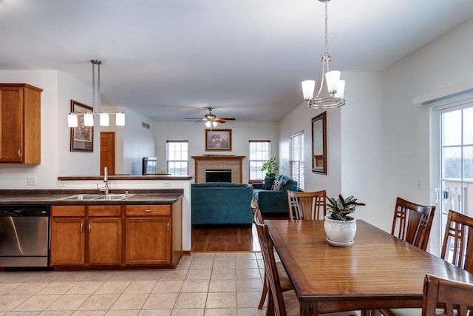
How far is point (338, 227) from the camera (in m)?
1.841
